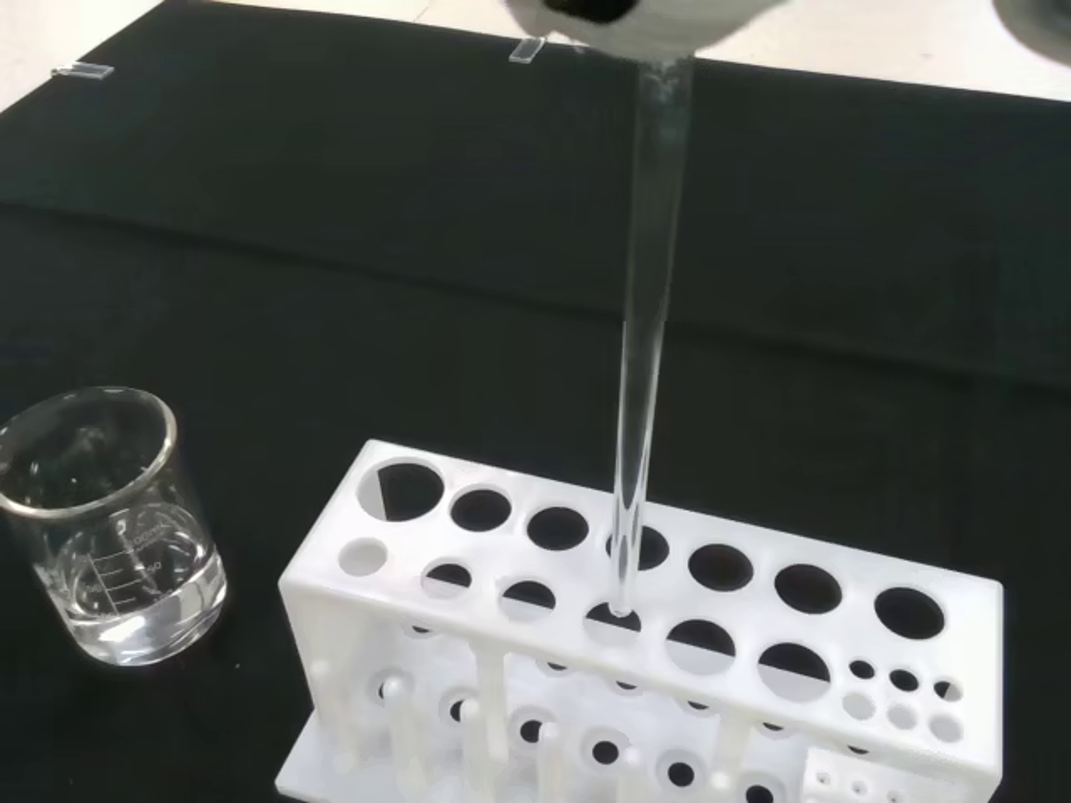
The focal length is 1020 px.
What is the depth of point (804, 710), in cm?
30.4
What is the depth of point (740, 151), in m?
0.720
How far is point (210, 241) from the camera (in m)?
0.649
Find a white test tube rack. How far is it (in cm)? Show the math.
Pixel: (670, 671)
Edge pixels: (290, 621), (1003, 621)
Span in the image = 1003 - 290 = 713 px
Actual span ≈ 23.5 cm
Distance from the camera = focal length * actual span / span in the image = 1020 * 23.5 / 713 = 33.6 cm
